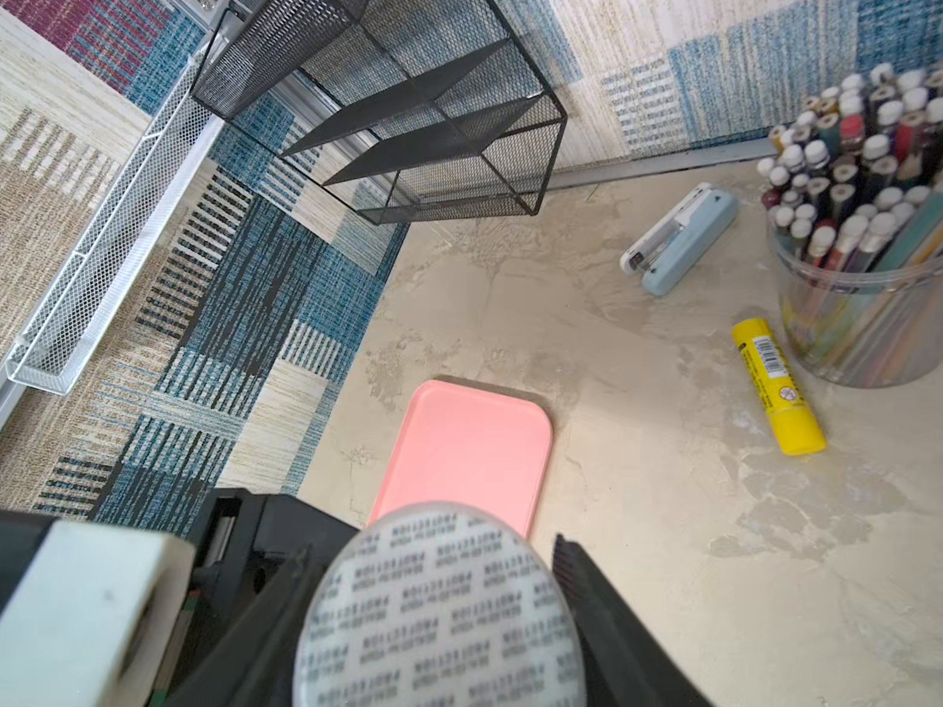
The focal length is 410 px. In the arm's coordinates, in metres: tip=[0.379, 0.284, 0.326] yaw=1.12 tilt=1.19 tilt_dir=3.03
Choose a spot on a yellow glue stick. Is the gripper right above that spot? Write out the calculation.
Yellow glue stick: pixel (777, 388)
Where the gripper would land: (718, 621)
Offset right in the picture ≈ 0.088 m
Offset up in the picture ≈ 0.133 m
Picture right, in the arm's axes = (cos(yaw), sin(yaw)) = (cos(1.12), sin(1.12)) = (0.436, 0.900)
Picture up, in the arm's axes = (-sin(yaw), cos(yaw)) = (-0.900, 0.436)
Move = offset right * picture right + offset up * picture up = 0.088 * (0.436, 0.900) + 0.133 * (-0.900, 0.436) = (-0.081, 0.137) m
Goal = tip + move = (0.379, 0.284) + (-0.081, 0.137) = (0.298, 0.421) m
Distance to move = sqrt((-0.081)^2 + 0.137^2) = 0.159 m
Lined up (within 0.02 m)? 0.159 >= 0.02, so no
